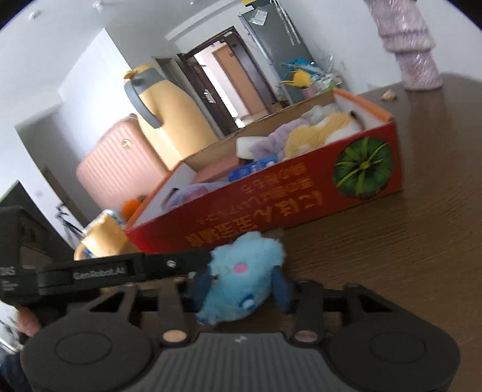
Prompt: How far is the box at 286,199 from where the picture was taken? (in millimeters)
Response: around 201mm

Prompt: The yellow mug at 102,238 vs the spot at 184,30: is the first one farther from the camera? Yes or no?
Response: no

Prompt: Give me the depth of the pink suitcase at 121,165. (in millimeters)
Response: around 547mm

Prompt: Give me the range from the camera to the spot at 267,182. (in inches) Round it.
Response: around 8in

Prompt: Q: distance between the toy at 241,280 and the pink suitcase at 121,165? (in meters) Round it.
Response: around 0.55m

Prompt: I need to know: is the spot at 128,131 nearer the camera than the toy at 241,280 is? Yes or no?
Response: no

